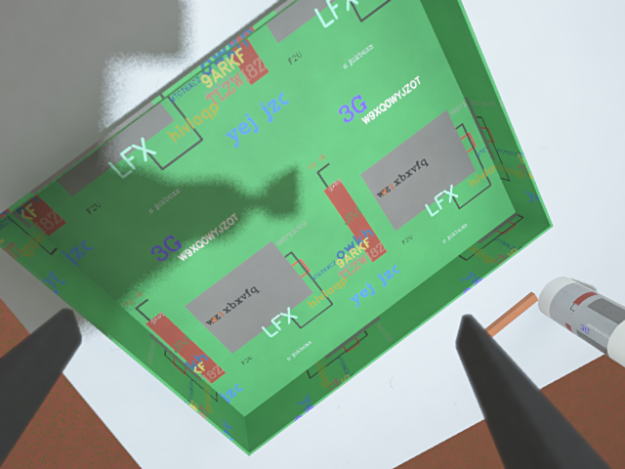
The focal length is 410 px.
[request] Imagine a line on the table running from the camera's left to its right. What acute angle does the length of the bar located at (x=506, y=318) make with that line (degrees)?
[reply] 37
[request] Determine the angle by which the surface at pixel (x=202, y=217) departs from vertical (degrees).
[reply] 90
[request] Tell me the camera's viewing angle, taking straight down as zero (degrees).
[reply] 24
